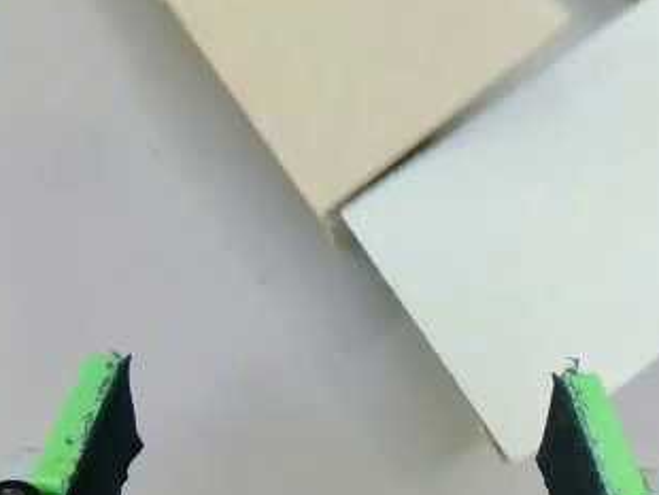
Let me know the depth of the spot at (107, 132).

42.0 centimeters from the camera.

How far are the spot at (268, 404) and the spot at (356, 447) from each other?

Roughly 5.1 centimeters in a straight line.

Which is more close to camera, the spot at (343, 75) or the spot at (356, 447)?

The spot at (343, 75) is closest.

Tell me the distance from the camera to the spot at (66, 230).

Maybe 41.6 centimeters.

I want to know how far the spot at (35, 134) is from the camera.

42.3 centimeters, roughly.

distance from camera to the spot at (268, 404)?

Depth: 40.1 centimeters.

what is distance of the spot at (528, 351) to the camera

It's 29.5 centimeters away.

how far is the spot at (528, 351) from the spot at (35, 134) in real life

roughly 29.9 centimeters

